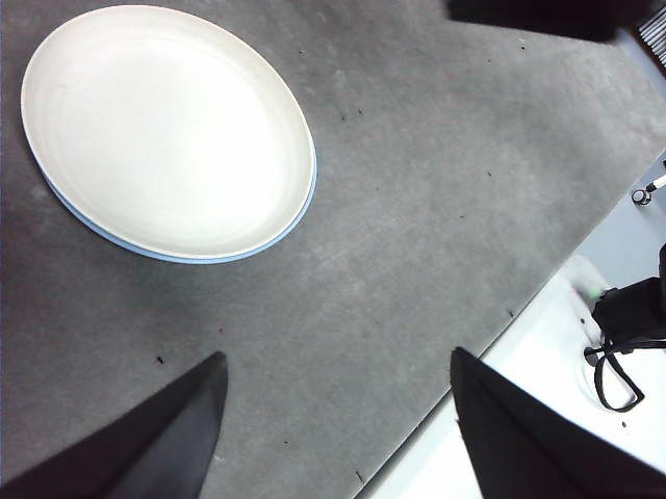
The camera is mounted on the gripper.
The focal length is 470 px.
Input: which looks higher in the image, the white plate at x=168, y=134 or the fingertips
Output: In the image, the white plate at x=168, y=134 appears higher than the fingertips.
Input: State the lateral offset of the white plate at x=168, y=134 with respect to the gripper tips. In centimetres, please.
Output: It's 13.3 centimetres left.
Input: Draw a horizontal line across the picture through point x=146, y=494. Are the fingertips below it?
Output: No.
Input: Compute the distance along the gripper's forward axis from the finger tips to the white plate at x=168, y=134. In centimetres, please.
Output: 26.6 centimetres forward.
